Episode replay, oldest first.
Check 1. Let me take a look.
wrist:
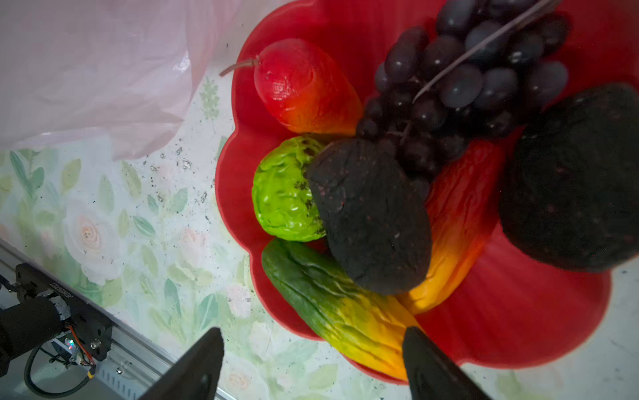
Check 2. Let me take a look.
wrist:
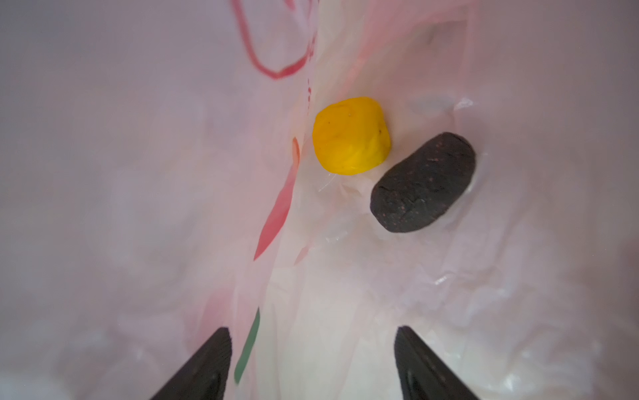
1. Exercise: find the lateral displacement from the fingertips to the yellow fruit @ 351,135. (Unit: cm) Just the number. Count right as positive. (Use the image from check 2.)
+3.7
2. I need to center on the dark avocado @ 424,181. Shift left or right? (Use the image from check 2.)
right
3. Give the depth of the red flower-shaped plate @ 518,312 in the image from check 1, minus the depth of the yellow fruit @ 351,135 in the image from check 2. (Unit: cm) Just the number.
-5.9
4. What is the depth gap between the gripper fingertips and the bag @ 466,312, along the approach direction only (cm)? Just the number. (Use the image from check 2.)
6.7
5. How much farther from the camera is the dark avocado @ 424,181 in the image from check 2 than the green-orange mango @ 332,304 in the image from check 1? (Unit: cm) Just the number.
2.7
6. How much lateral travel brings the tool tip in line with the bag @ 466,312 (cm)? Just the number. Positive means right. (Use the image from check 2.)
+12.8
